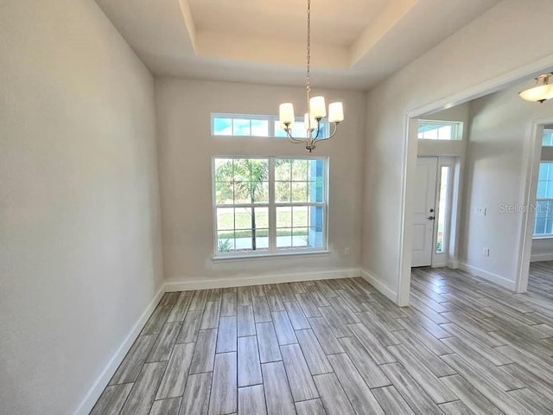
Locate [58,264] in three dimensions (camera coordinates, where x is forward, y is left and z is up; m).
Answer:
(1.40, 1.26, -0.33)

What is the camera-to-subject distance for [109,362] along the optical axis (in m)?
1.92

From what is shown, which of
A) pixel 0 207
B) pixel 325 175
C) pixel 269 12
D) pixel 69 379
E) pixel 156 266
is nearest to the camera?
pixel 0 207

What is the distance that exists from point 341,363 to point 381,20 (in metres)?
3.12

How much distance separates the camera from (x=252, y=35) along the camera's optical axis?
2.62 metres

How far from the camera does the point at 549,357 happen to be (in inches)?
83.0

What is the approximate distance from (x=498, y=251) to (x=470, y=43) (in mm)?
3084

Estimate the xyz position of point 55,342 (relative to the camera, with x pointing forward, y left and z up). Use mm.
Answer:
(1362, 1243, -762)

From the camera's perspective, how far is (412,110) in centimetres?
274

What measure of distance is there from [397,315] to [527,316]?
4.78 ft

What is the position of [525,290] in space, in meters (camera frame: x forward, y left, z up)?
(3.38, -3.48, -1.17)

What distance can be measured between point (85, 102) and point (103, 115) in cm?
23

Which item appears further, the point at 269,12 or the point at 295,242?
the point at 295,242

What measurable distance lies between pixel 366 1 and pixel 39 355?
342 centimetres

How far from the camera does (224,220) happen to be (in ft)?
11.7

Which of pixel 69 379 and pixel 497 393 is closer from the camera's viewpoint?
pixel 69 379

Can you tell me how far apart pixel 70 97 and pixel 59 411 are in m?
1.86

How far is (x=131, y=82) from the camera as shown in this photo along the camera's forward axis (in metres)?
2.41

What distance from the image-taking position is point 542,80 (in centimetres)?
263

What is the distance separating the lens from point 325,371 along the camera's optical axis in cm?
198

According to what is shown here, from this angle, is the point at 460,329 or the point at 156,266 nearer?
the point at 460,329

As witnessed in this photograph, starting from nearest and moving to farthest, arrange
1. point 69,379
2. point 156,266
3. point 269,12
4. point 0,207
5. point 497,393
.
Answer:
point 0,207
point 69,379
point 497,393
point 269,12
point 156,266

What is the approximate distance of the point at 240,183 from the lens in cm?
355
